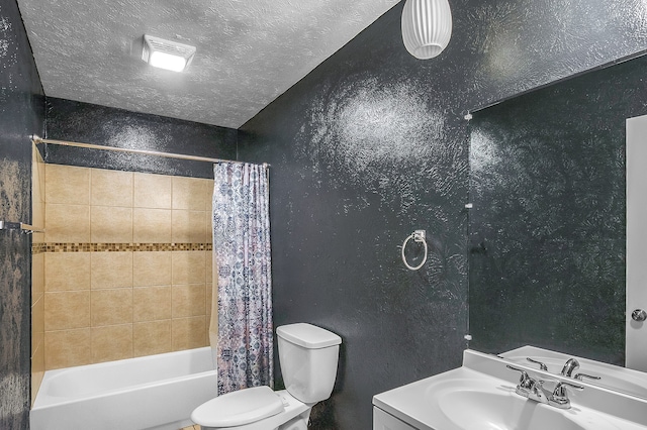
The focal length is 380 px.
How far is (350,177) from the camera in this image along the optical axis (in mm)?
2111

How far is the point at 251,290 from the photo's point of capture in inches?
111

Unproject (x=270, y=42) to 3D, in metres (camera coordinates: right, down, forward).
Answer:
(-0.30, -0.97, 2.14)

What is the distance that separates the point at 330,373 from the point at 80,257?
227 centimetres

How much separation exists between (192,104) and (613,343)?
3.06 m

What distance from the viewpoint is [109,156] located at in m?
3.21

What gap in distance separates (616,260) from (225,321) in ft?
7.68

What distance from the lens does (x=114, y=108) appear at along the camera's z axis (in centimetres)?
322

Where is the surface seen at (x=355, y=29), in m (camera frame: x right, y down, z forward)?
(0.17, -0.99, 2.03)

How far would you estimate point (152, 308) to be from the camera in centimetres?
332

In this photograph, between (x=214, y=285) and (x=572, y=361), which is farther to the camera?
(x=214, y=285)

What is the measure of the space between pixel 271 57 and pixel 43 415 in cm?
259

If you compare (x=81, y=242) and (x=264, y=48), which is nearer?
(x=264, y=48)

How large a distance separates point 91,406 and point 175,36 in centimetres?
235

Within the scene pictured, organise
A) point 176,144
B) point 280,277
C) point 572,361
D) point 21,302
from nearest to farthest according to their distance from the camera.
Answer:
point 572,361, point 21,302, point 280,277, point 176,144

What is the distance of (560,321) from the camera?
1.17 metres

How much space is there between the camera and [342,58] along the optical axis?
220 centimetres

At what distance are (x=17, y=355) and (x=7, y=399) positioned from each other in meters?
0.29

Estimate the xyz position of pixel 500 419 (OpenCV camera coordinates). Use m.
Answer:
(0.54, 0.62, 1.15)

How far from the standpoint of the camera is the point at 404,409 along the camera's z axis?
107 centimetres

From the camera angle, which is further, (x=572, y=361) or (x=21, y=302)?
(x=21, y=302)

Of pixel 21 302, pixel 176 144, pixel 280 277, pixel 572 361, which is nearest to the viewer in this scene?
pixel 572 361

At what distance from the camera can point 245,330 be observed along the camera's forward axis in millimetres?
2787
